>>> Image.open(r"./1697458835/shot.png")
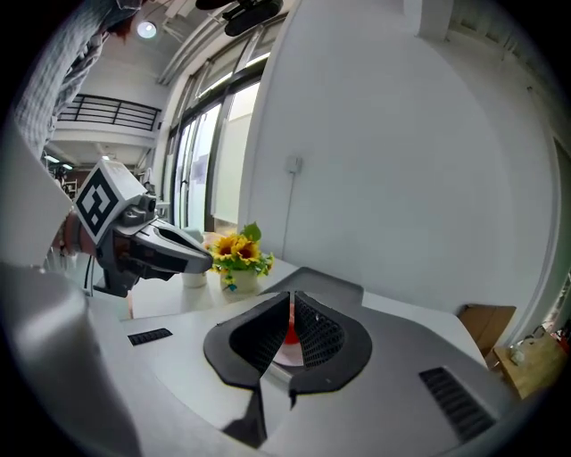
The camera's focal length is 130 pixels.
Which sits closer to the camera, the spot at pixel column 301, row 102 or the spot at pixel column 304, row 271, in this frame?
spot at pixel column 304, row 271
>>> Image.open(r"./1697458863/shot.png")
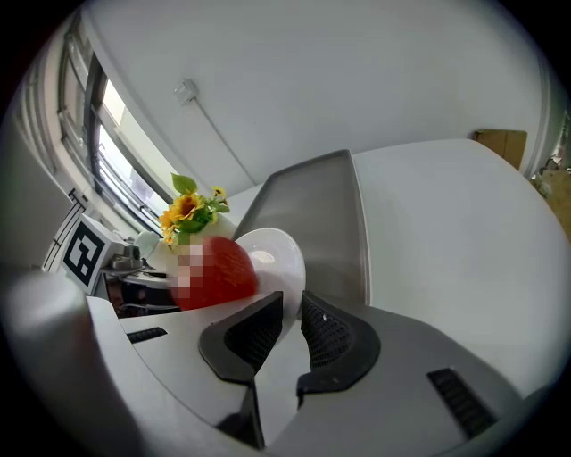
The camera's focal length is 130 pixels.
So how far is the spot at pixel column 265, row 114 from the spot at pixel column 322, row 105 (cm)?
20.1
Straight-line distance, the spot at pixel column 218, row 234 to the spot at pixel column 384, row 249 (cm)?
34.2
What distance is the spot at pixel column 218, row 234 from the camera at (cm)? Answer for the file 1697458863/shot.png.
31.4
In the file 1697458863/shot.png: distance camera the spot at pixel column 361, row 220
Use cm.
17.1
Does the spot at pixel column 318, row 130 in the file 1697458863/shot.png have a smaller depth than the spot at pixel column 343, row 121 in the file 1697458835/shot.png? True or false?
true
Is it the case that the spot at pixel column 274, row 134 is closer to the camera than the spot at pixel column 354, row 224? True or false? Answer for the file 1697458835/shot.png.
false
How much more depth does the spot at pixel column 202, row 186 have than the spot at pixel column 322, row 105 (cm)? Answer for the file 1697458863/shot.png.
33.0
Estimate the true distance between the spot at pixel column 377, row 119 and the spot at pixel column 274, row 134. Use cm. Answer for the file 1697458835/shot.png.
56.4
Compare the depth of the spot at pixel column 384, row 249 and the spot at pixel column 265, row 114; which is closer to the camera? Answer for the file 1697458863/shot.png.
spot at pixel column 384, row 249
